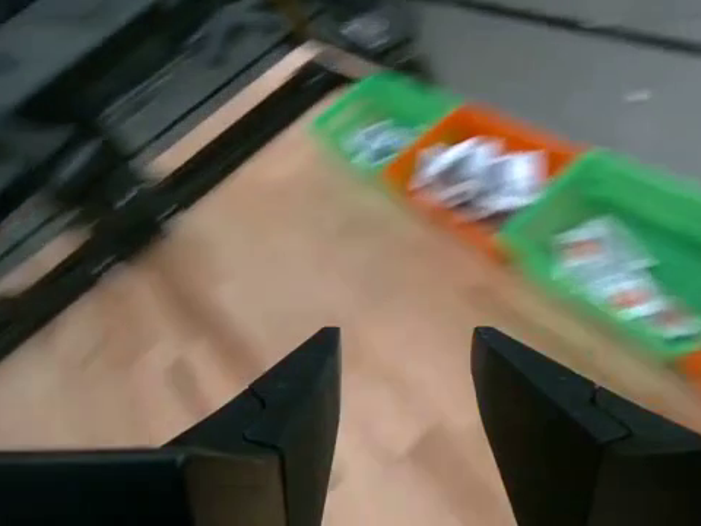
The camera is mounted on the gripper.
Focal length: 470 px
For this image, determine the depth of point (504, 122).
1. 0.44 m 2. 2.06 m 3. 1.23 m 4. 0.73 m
1.
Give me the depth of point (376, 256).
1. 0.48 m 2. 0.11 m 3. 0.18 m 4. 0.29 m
1.
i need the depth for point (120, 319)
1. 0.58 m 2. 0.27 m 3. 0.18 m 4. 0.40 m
1.
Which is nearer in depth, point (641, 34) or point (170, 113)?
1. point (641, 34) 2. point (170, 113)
1.
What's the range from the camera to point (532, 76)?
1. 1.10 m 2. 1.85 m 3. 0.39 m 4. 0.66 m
2.
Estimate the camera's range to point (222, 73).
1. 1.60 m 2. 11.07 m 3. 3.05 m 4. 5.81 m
3.
